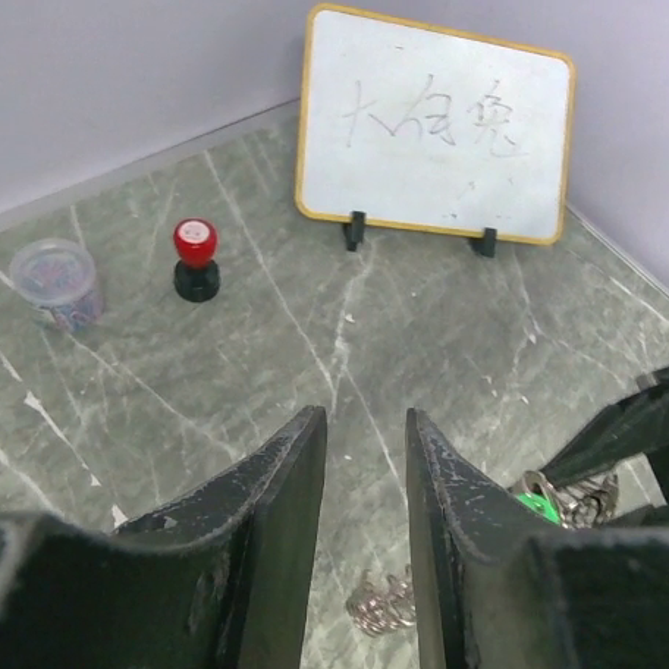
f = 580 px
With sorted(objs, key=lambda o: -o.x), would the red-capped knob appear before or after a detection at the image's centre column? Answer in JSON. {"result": "after"}
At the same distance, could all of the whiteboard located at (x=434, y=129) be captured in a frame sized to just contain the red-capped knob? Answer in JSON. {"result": "no"}
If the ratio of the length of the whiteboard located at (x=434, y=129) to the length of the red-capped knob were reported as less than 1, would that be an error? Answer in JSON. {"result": "yes"}
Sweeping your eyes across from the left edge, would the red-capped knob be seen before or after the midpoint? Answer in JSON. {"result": "before"}
